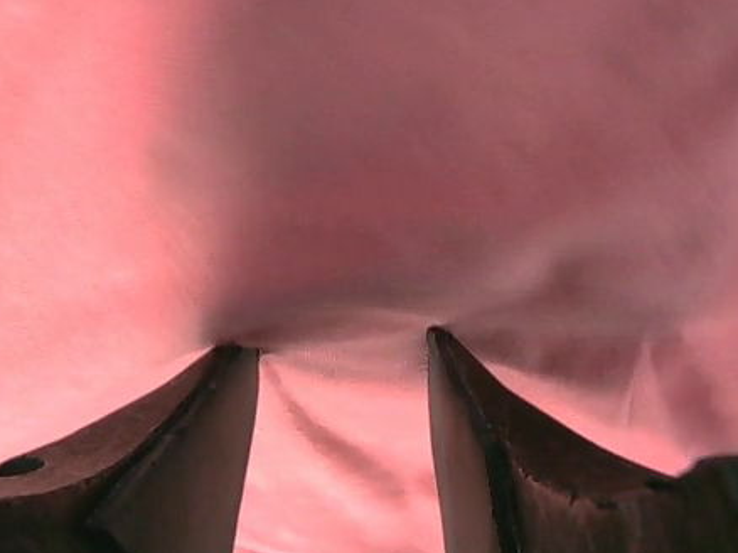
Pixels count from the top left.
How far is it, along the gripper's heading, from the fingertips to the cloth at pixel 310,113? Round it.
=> 1 cm
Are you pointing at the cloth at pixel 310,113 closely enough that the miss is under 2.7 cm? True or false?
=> false
